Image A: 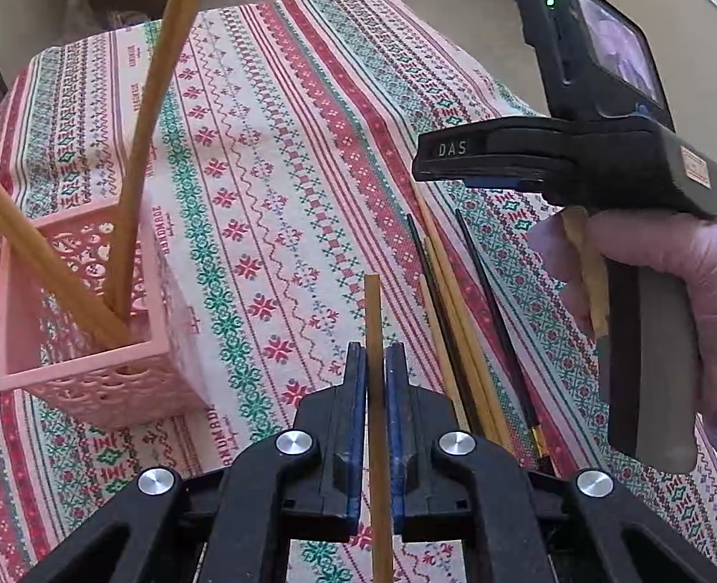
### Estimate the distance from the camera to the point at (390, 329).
~0.262 m.

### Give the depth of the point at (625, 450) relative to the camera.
~0.143 m.

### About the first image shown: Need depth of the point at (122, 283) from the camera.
~0.177 m.

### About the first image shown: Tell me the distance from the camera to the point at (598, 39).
~0.136 m.

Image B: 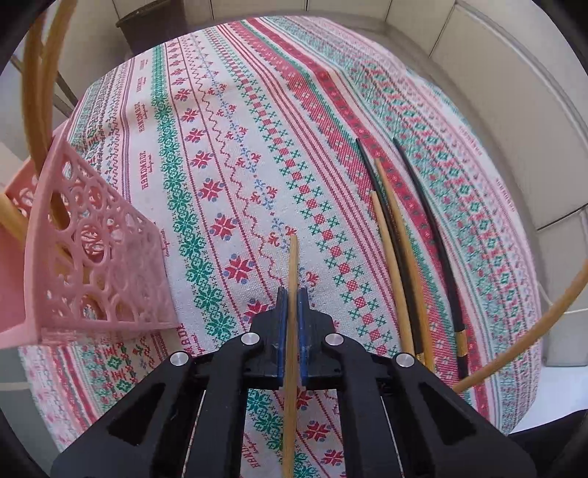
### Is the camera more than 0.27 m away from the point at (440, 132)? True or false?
False.

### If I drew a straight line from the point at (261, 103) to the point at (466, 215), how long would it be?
~0.198 m.

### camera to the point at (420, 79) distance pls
~0.209 m.

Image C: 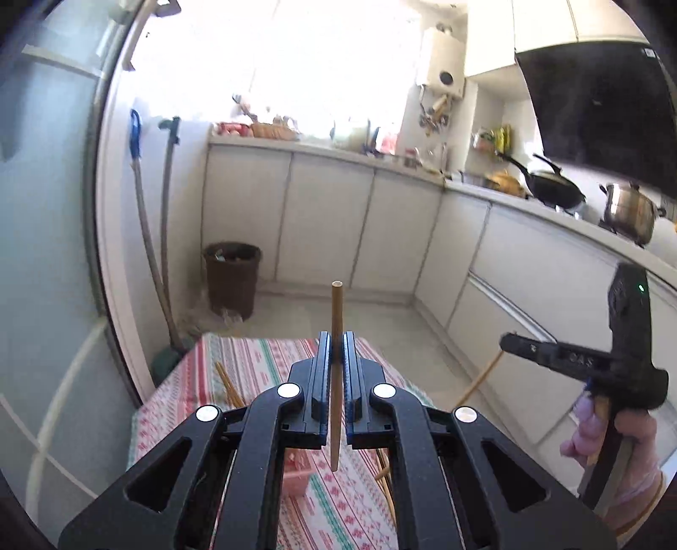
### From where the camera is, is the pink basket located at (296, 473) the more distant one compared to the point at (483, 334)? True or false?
False.

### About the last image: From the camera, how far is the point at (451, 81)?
~1.331 m.

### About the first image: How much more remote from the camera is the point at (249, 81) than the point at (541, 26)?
~0.190 m.

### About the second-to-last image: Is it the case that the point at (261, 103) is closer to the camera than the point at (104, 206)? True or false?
False.

